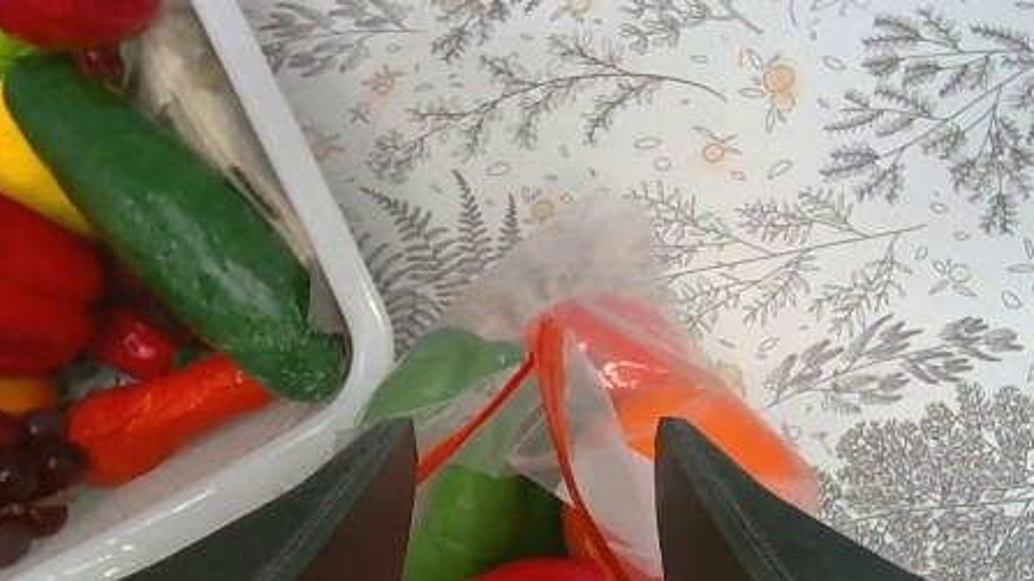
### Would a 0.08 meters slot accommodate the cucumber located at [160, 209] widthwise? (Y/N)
Y

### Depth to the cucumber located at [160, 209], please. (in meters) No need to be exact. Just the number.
0.31

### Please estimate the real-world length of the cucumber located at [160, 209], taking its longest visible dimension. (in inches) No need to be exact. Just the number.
7

